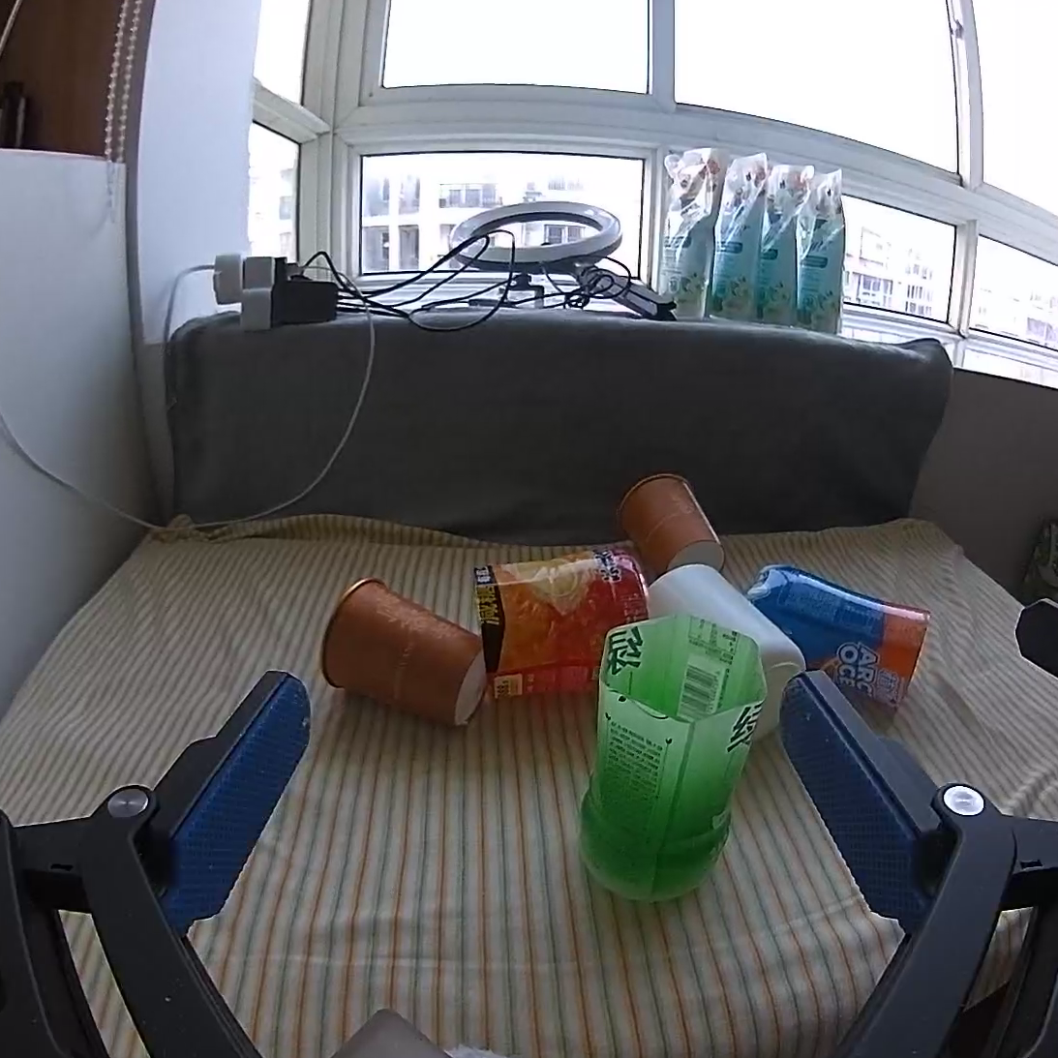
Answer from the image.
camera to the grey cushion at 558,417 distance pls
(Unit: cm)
54.1 cm or so.

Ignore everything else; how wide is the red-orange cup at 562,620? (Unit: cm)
9.0 cm, roughly.

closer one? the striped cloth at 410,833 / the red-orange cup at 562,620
The striped cloth, I think.

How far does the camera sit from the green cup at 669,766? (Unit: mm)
That's 179 mm.

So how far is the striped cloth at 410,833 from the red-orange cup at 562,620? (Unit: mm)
It's about 136 mm.

